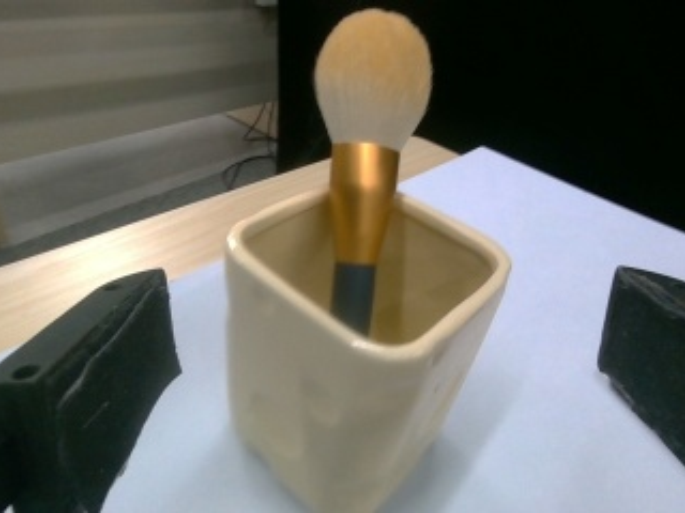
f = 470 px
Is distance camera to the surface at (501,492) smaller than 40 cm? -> Yep.
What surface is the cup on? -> It is on a white sheet covering part of a light wooden table.
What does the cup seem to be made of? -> Glazed ceramic
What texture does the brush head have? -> Soft and fluffy
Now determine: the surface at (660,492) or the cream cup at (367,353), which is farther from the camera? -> The surface at (660,492).
